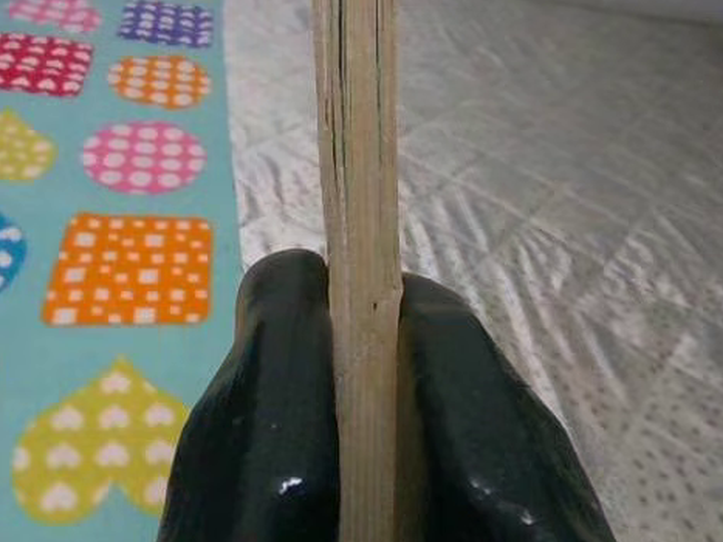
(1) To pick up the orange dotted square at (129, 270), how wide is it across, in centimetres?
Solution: Approximately 13.1 centimetres.
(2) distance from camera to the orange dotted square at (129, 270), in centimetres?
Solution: 54.6 centimetres.
